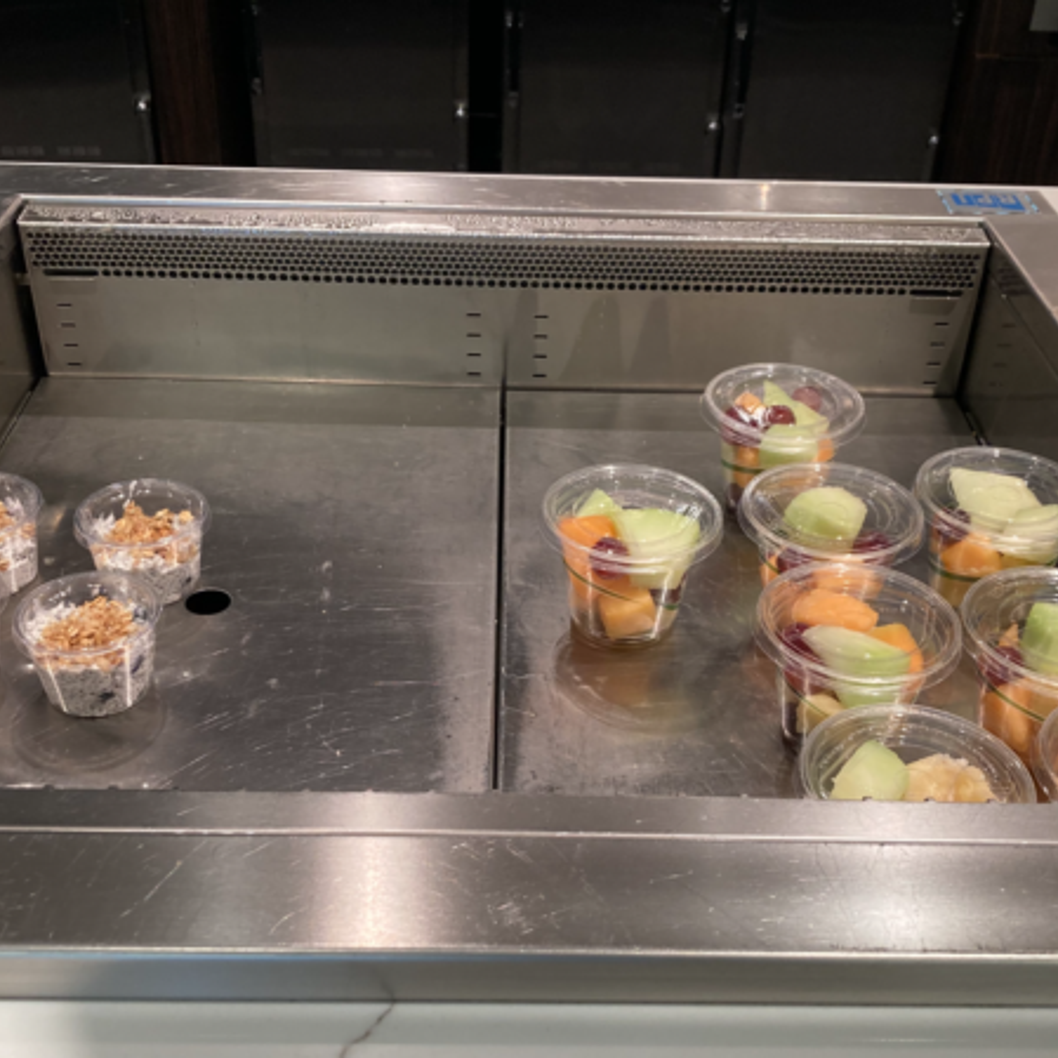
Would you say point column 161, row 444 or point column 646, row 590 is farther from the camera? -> That's point column 161, row 444.
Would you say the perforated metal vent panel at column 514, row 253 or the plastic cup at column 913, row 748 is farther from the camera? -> That's the perforated metal vent panel.
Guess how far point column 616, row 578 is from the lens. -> The depth is 88.9 cm.
